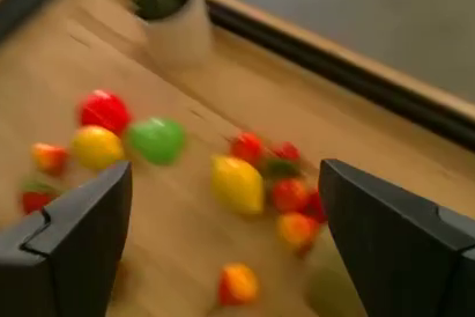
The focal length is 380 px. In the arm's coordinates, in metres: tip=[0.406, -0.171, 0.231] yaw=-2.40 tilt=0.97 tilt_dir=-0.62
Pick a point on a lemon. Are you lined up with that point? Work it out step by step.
Lemon: at (238, 184)
Spot straight below the gripper: (296, 287)
Gap right in the image: about -0.034 m
Gap up in the image: about 0.076 m
Image right, in the arm's axes = (cos(yaw), sin(yaw)) = (cos(-2.40), sin(-2.40)) = (-0.737, -0.675)
Image up, in the arm's axes = (-sin(yaw), cos(yaw)) = (0.675, -0.737)
Move = gap right * image right + gap up * image up = -0.034 * (-0.737, -0.675) + 0.076 * (0.675, -0.737) = (0.076, -0.033) m
New position = tip + move = (0.406, -0.171) + (0.076, -0.033) = (0.482, -0.204) m
Length of the move = sqrt(0.076^2 + (-0.033)^2) = 0.083 m
Lined up (within 0.02 m)? 0.083 >= 0.02, so no
